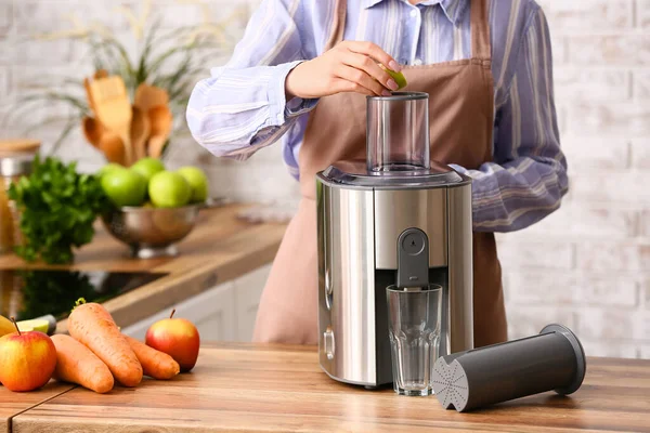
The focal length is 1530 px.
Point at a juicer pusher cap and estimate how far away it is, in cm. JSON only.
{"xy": [510, 370], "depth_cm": 182.4}
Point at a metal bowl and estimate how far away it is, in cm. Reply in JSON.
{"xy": [153, 227], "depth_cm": 301.2}
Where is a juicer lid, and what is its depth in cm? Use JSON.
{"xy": [391, 175], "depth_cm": 189.3}
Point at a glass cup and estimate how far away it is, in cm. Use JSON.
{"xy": [414, 337], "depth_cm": 187.8}
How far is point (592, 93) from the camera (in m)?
3.24
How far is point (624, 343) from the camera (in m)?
3.26
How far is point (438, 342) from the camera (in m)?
1.90
